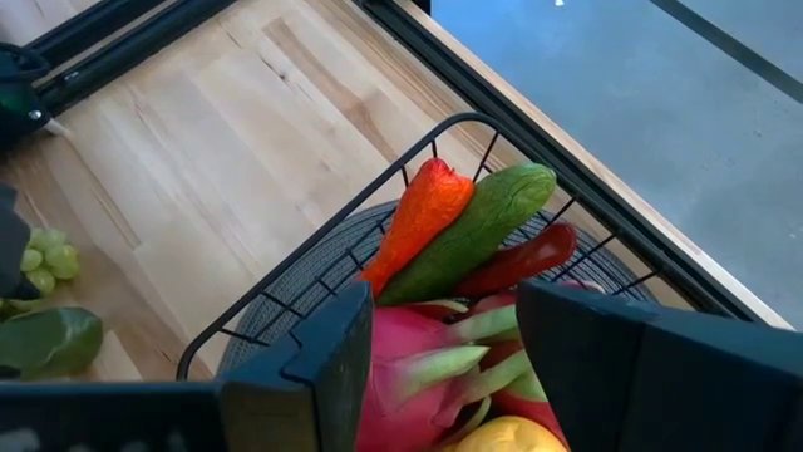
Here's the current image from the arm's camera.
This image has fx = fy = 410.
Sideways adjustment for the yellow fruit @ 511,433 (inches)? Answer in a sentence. Seen from the wrist camera, the yellow fruit @ 511,433 is offset from the fingertips by 1.6in right.
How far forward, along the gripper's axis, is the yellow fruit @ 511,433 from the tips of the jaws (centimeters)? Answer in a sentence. Looking down the gripper's axis, the fingertips are behind the yellow fruit @ 511,433 by 6.1cm.
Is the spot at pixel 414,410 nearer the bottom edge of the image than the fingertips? Yes.
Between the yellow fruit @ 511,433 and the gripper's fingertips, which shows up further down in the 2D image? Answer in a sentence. In the 2D image, the yellow fruit @ 511,433 appears further down.
